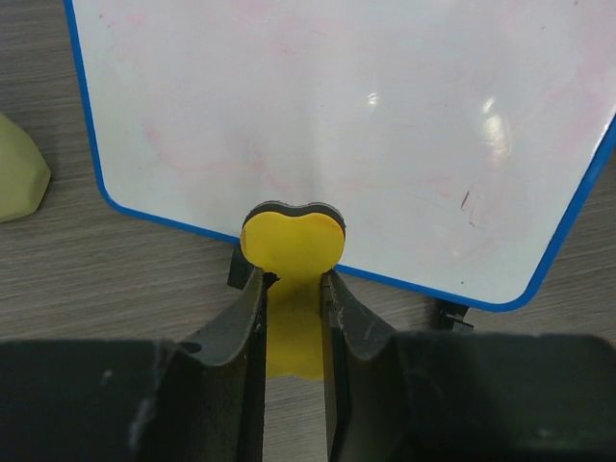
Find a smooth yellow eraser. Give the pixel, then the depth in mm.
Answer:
[293, 241], 137 mm

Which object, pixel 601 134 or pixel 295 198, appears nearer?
pixel 601 134

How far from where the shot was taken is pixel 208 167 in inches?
9.66

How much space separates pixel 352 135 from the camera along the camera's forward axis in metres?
0.215

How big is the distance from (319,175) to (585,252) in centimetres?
23.1

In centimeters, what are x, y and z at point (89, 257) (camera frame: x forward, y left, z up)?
(27.8, 16.3, -1.8)

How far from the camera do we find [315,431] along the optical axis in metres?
0.256

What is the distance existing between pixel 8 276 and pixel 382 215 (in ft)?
0.888

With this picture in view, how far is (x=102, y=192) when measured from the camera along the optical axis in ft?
0.912

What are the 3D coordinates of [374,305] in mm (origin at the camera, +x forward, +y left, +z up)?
(279, -49, -54)

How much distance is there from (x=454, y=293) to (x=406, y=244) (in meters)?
0.042

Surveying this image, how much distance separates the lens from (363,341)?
3.21 inches

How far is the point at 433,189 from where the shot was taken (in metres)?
0.202

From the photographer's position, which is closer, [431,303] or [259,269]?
[259,269]

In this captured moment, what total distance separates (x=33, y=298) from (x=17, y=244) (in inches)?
1.71

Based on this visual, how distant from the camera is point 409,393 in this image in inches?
1.79

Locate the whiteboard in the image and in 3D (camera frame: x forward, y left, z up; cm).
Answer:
(366, 125), at (21.1, -3.2, 6.0)

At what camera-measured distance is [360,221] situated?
224 mm
